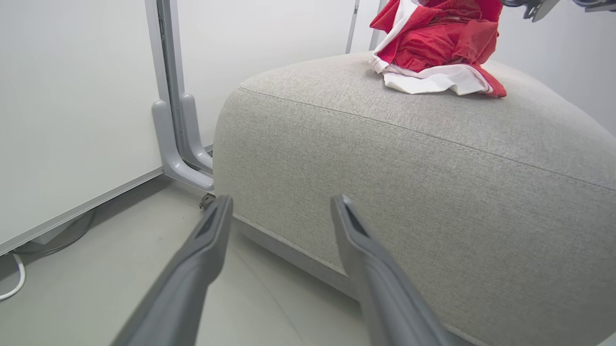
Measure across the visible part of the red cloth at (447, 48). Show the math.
Real size ≈ 14.5 cm
Endpoints: (383, 48), (494, 48)
Size in pixels = 494 - 383 = 111 px
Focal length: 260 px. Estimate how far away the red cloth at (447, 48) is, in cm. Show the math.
Depth = focal length * real size / size in pixels = 260 * 14.5 / 111 = 34.0 cm
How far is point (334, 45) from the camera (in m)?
1.243
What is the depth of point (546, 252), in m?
0.225
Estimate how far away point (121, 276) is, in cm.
46.8
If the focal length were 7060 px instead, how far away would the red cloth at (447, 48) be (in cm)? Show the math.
Depth = focal length * real size / size in pixels = 7060 * 14.5 / 111 = 922.3 cm
